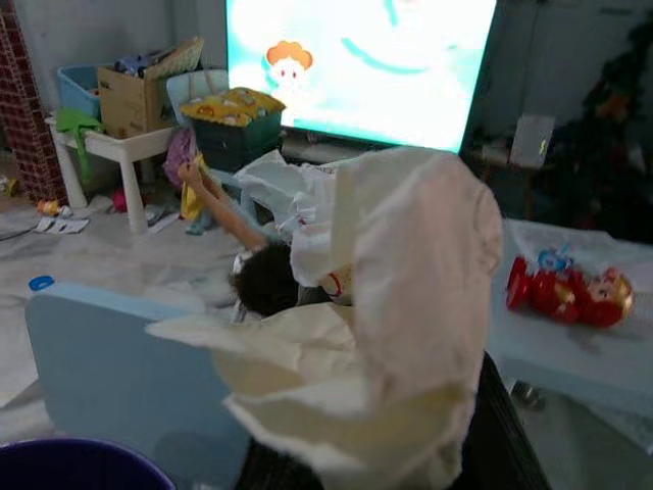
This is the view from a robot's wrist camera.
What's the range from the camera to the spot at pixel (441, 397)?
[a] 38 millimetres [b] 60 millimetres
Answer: b
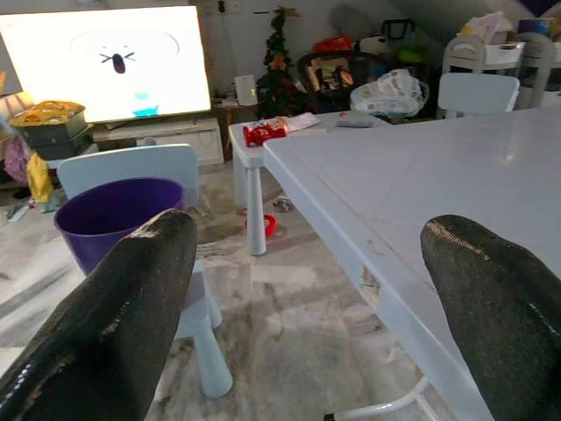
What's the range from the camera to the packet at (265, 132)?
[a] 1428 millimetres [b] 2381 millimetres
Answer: a
